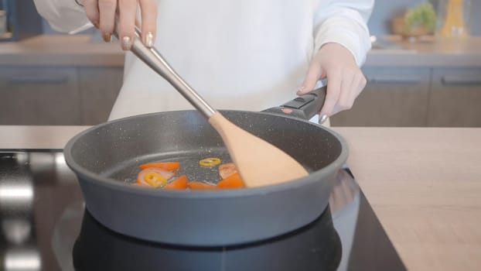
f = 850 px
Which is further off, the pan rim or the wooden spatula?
wooden spatula
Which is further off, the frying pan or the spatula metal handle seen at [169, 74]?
spatula metal handle
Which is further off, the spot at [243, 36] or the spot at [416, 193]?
spot at [243, 36]
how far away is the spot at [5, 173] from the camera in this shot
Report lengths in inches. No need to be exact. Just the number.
39
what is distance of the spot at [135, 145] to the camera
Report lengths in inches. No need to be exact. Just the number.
42
